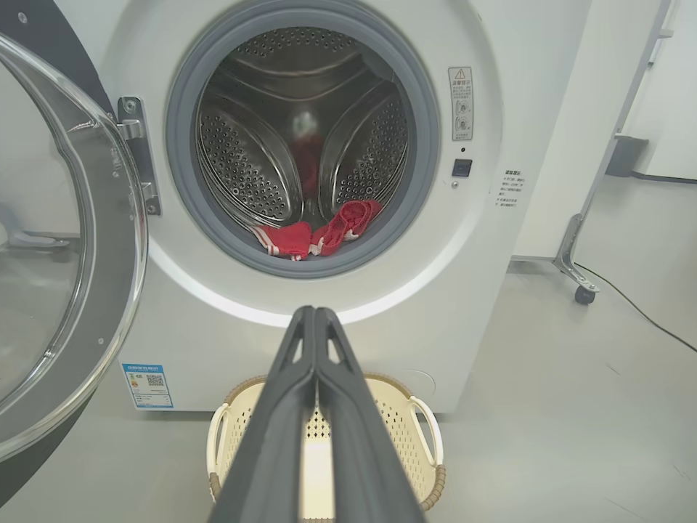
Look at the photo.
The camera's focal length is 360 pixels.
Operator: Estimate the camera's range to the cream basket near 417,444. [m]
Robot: 0.457 m.
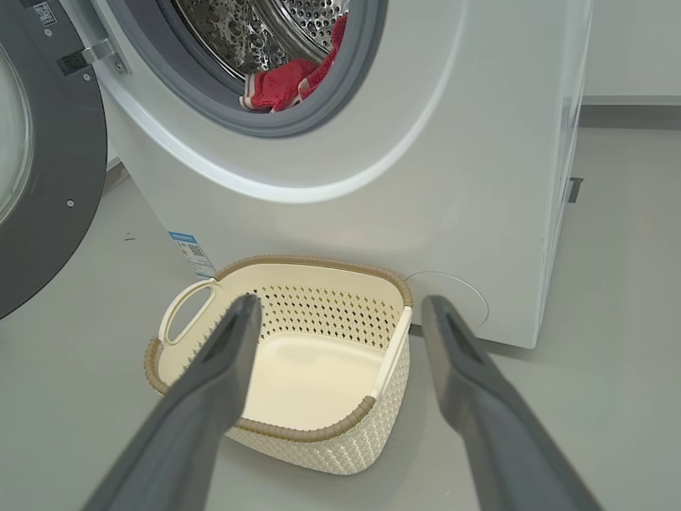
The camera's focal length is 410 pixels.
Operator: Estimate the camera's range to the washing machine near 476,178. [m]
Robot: 0.387 m.
